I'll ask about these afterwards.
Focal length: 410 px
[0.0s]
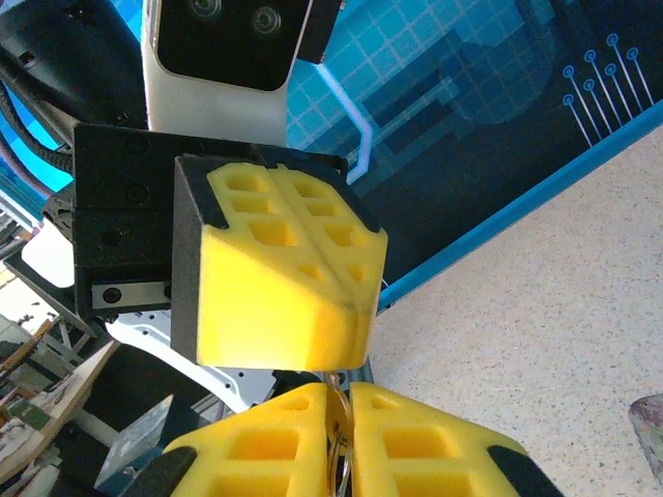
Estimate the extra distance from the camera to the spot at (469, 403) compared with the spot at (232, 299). I'd say 37.5 cm.
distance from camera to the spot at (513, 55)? Roughly 63.3 cm from the viewpoint.
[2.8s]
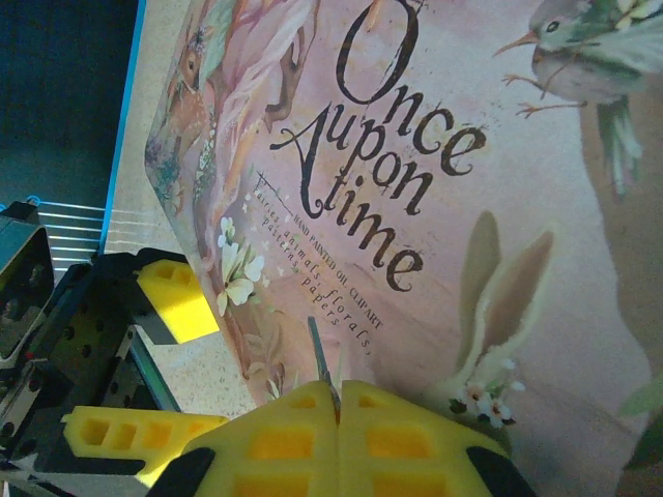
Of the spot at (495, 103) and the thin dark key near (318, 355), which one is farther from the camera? The thin dark key near (318, 355) is farther.
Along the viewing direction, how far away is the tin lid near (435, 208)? Estimated at 8.6 cm.
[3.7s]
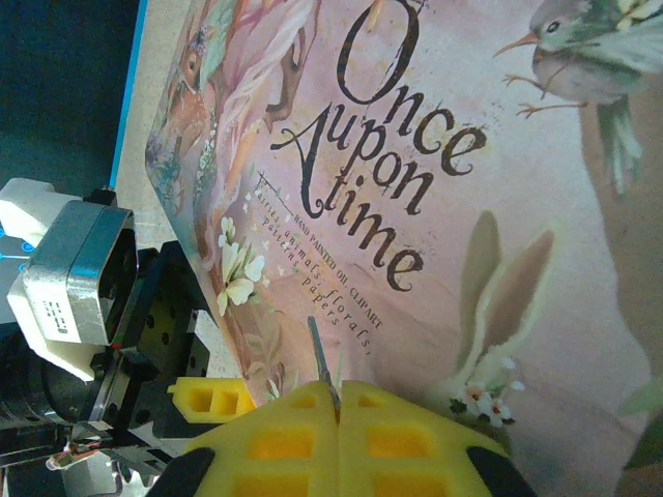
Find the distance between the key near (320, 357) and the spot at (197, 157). Roughly 11.2 cm.
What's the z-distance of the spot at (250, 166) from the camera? About 14.5 cm.
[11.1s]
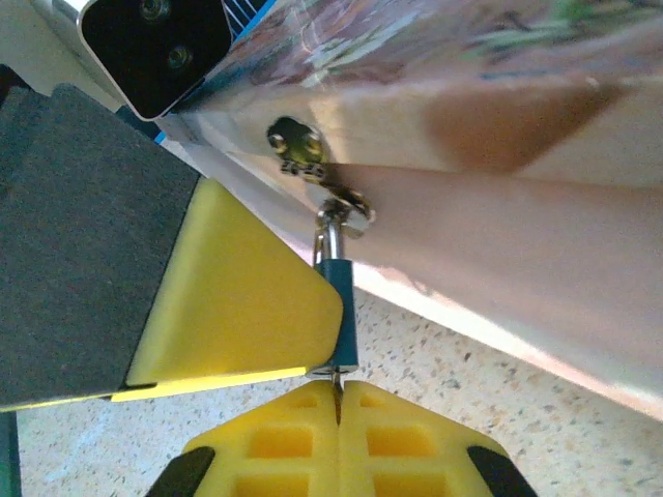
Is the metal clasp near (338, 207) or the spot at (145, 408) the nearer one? The metal clasp near (338, 207) is the nearer one.
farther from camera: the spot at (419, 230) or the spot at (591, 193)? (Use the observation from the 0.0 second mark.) The spot at (419, 230) is the farther one.
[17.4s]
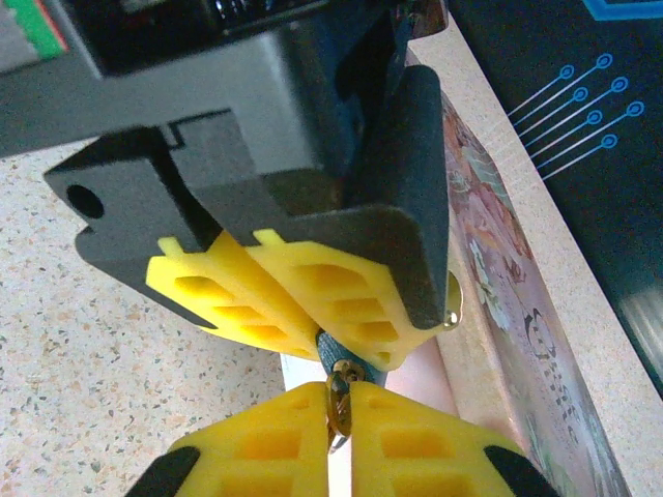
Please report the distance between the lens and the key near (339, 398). 8.5 cm from the camera.
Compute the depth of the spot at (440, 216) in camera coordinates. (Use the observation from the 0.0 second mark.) It's roughly 74.0 cm from the lens.
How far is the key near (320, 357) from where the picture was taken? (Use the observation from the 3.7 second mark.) Looks like 11.0 cm.
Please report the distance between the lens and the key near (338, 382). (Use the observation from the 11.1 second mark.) Its depth is about 8.8 cm.
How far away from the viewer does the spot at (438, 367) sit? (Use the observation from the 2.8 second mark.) That's 8.3 cm.
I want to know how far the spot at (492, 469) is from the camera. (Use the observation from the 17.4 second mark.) That's 5.7 cm.
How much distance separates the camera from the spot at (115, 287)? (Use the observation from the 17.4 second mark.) Its depth is about 19.7 cm.
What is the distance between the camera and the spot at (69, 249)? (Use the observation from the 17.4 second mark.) Roughly 19.3 cm from the viewpoint.
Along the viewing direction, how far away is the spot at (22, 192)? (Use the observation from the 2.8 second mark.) Somewhere near 59.4 cm.
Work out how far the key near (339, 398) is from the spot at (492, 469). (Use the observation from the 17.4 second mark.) Somewhere around 3.5 cm.
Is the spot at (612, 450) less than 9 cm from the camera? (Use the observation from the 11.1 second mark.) no
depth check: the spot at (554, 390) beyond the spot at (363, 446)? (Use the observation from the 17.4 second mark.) yes
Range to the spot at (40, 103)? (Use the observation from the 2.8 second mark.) Maybe 57.1 cm.
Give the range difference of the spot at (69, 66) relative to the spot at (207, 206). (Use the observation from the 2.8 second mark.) Just about 41.0 cm.
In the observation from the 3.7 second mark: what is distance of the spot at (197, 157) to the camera Estimated at 17.7 cm.
